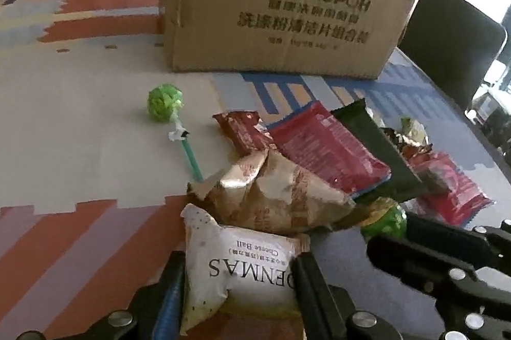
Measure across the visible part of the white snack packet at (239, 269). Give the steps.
Real size ~ 3.8 cm
Edges: (186, 269), (289, 269)
Size in pixels = 289 - 186 = 103 px
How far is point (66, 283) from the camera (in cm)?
13.2
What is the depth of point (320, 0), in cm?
22.8
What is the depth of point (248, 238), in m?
0.116
